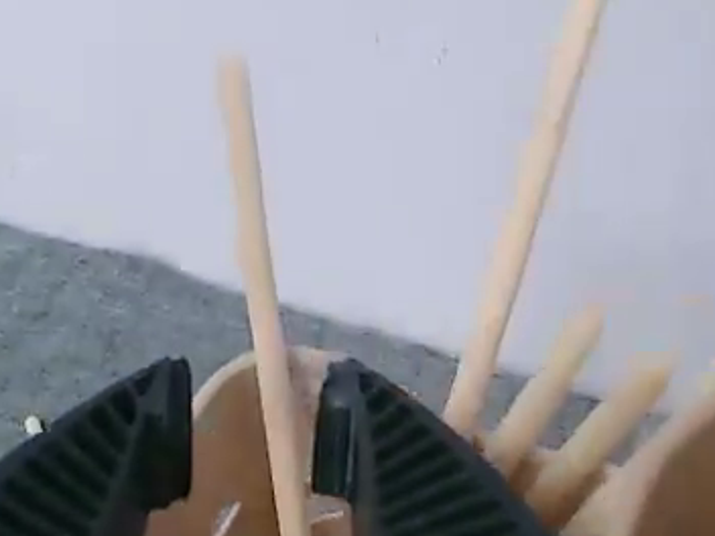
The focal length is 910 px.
Of the point at (667, 242) and the point at (236, 226), the one nearer the lens is the point at (667, 242).
From where the picture was taken, the point at (271, 9) is about 31cm away.
The point at (313, 319) lies at roughly 39cm from the camera.
The range from the camera to the point at (439, 384) is 37cm.
Of the point at (128, 155) and the point at (447, 63), the camera is farther from the point at (128, 155).
The 3D distance between the point at (439, 384) and the point at (128, 155) comes to 16cm.
distance from the point at (313, 319) to the point at (667, 242) is roughly 15cm
